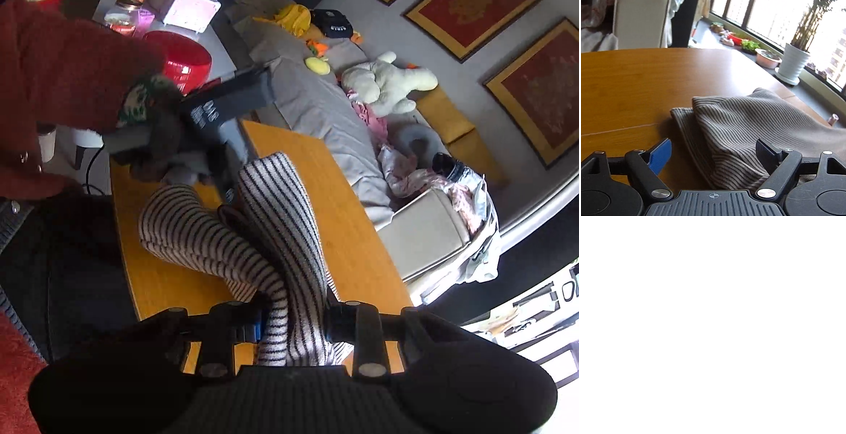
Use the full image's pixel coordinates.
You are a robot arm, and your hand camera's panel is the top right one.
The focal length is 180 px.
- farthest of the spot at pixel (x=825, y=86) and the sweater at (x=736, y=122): the spot at pixel (x=825, y=86)
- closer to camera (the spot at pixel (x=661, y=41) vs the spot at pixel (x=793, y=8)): the spot at pixel (x=661, y=41)
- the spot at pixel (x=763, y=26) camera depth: 260 cm
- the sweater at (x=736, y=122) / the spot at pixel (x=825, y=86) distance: 200 cm
